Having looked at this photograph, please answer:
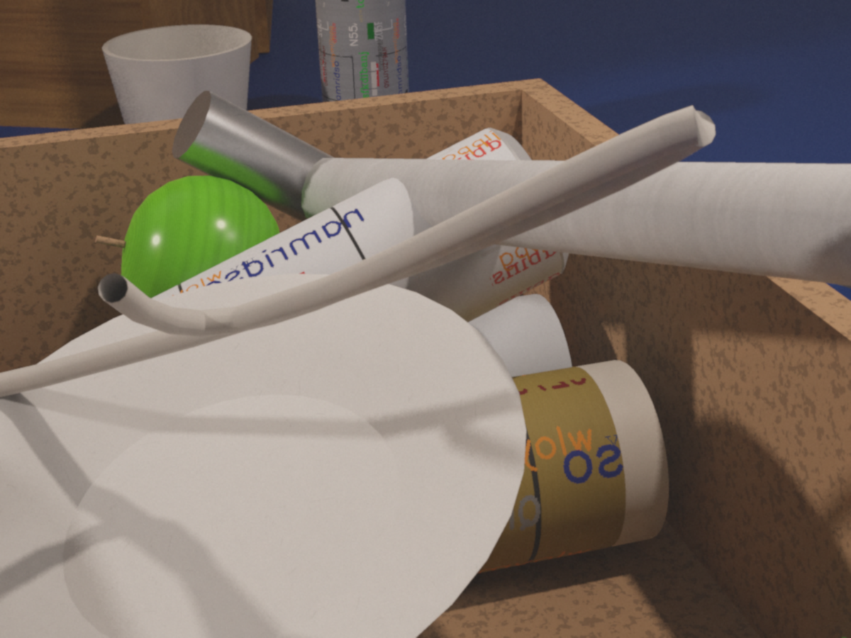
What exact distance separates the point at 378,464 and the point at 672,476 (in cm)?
14.6

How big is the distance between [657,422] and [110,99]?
60.0cm

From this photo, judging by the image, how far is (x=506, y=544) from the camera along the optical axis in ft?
1.431

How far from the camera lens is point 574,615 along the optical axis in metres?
0.440

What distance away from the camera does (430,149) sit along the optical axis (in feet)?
1.872

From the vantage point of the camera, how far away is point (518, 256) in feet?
1.395

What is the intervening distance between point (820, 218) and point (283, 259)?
0.192 metres

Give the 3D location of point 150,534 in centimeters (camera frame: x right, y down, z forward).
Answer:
(-7.3, 5.7, 36.5)

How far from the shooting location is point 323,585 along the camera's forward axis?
13.40 inches

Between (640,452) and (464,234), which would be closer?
(464,234)

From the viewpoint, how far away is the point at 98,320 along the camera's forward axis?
56.1 centimetres

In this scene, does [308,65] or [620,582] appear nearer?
[620,582]

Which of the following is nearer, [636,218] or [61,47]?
[636,218]

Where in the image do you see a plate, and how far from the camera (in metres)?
[261,476], 0.375 metres

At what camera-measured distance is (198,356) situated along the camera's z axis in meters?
0.409

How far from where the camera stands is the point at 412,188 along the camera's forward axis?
423 millimetres

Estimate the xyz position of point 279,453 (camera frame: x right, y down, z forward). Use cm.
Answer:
(-4.1, 3.7, 38.0)

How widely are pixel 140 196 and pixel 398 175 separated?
15.1cm
